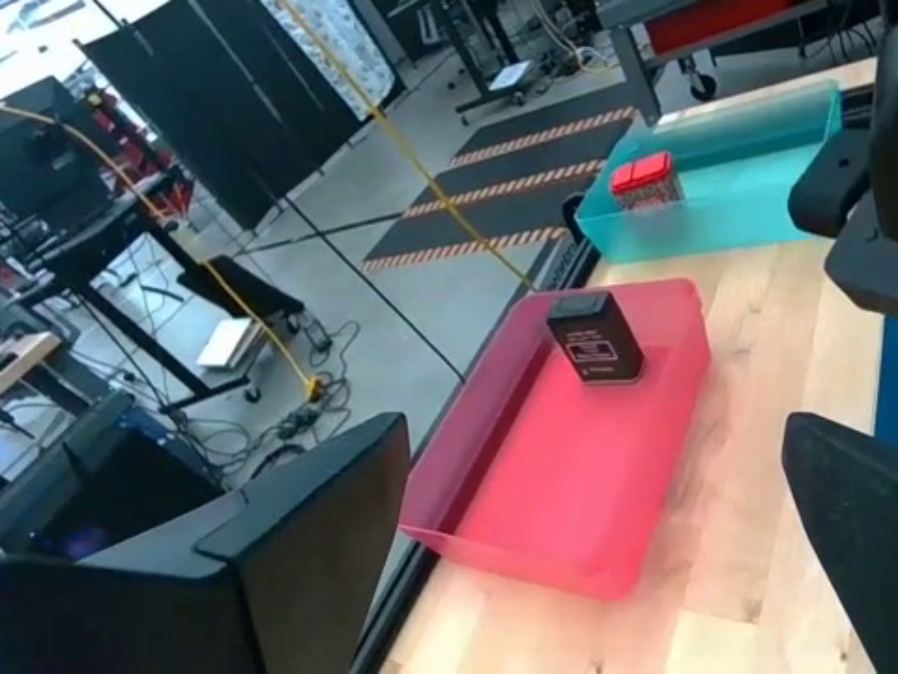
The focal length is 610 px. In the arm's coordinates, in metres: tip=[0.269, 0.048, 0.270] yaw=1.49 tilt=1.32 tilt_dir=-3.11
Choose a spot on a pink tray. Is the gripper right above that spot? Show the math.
Pink tray: at (539, 480)
Where the gripper would land: below the image
Gap right in the image ≈ -0.140 m
Gap up in the image ≈ 0.264 m
Image right, in the arm's axes = (cos(yaw), sin(yaw)) = (cos(1.49), sin(1.49)) = (0.081, 0.997)
Image up, in the arm's axes = (-sin(yaw), cos(yaw)) = (-0.997, 0.081)
Move = gap right * image right + gap up * image up = -0.140 * (0.081, 0.997) + 0.264 * (-0.997, 0.081) = (-0.275, -0.118) m
New position = tip + move = (0.269, 0.048) + (-0.275, -0.118) = (-0.006, -0.070) m
Length of the move = sqrt((-0.275)^2 + (-0.118)^2) = 0.299 m
Lined up (within 0.02 m)? 0.299 >= 0.02, so no
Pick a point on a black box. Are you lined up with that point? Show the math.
Black box: at (590, 326)
Where the gripper would land: below the image
Gap right in the image ≈ -0.059 m
Gap up in the image ≈ 0.340 m
Image right, in the arm's axes = (cos(yaw), sin(yaw)) = (cos(1.49), sin(1.49)) = (0.081, 0.997)
Image up, in the arm's axes = (-sin(yaw), cos(yaw)) = (-0.997, 0.081)
Move = gap right * image right + gap up * image up = -0.059 * (0.081, 0.997) + 0.340 * (-0.997, 0.081) = (-0.344, -0.031) m
New position = tip + move = (0.269, 0.048) + (-0.344, -0.031) = (-0.075, 0.017) m
Length of the move = sqrt((-0.344)^2 + (-0.031)^2) = 0.345 m
Lined up (within 0.02 m)? 0.345 >= 0.02, so no
